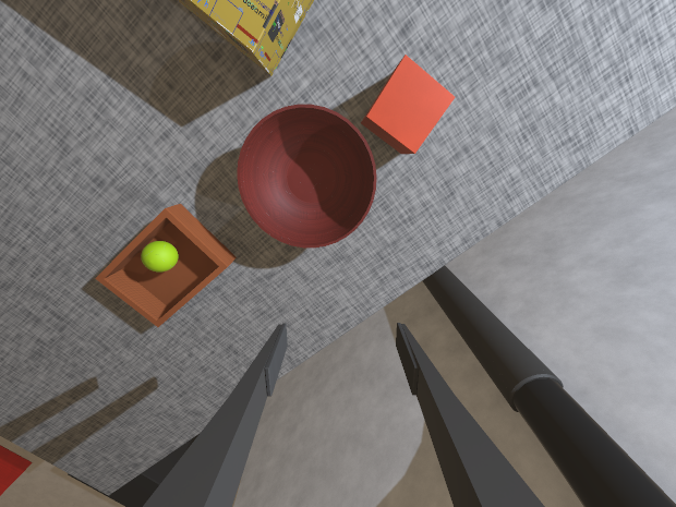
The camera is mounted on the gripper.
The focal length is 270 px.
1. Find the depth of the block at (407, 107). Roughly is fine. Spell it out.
ten inches
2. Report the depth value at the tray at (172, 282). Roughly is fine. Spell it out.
fifteen inches
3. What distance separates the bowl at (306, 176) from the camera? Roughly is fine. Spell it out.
thirteen inches
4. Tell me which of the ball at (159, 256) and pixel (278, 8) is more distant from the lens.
the ball at (159, 256)
